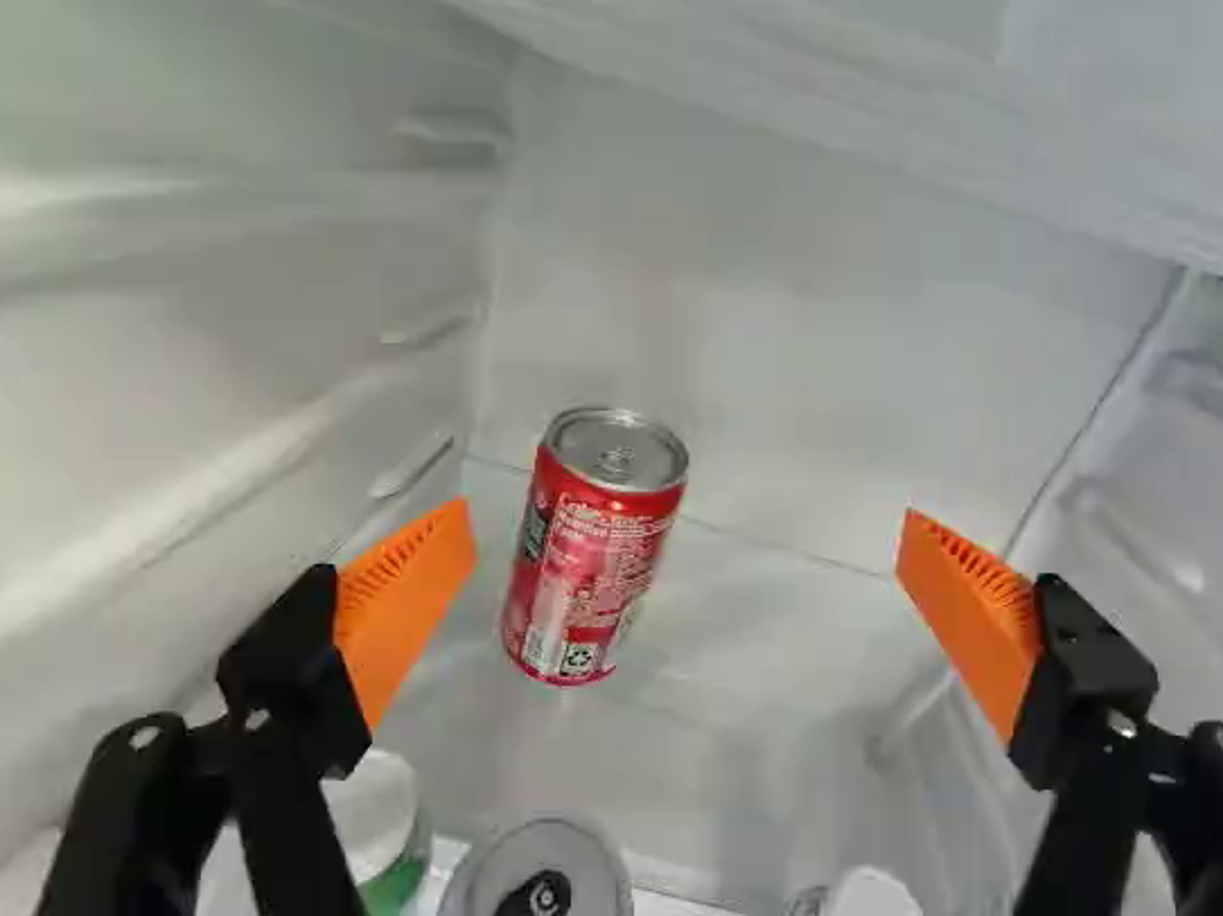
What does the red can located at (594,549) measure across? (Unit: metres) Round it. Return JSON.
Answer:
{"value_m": 0.05}
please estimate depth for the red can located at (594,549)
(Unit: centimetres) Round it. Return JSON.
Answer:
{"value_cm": 19}
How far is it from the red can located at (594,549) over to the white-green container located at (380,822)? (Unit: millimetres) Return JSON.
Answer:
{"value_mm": 127}
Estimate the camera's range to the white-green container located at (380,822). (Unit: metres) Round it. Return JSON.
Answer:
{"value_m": 0.19}
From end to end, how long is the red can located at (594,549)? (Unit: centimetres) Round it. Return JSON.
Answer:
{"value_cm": 11}
